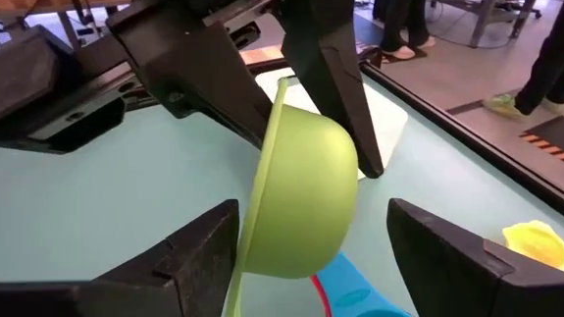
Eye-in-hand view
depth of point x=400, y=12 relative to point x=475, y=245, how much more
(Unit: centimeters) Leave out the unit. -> 274.0
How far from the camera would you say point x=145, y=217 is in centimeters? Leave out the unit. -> 37.9
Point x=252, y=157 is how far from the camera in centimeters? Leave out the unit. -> 45.9
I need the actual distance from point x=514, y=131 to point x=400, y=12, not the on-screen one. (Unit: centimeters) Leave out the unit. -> 143.1
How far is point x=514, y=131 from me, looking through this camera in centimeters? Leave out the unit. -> 202.5
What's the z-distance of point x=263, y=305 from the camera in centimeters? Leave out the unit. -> 29.4
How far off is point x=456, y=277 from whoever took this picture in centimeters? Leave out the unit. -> 7.0
